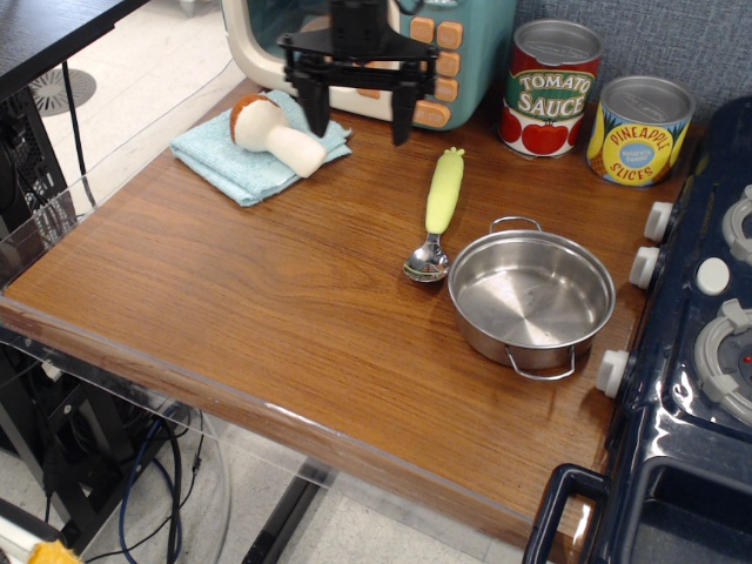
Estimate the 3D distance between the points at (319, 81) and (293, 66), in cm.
2.1
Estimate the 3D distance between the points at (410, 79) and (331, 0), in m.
0.069
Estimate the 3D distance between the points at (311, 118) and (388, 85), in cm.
5.8
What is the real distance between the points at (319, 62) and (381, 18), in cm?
5.5
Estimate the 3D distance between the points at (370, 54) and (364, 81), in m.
0.025
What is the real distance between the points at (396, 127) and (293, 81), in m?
0.075
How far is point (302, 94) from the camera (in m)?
0.472
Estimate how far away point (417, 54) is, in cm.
44.5
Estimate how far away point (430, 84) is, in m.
0.459
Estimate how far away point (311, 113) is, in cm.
48.2
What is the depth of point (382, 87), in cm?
46.8
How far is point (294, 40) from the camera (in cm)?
46.0
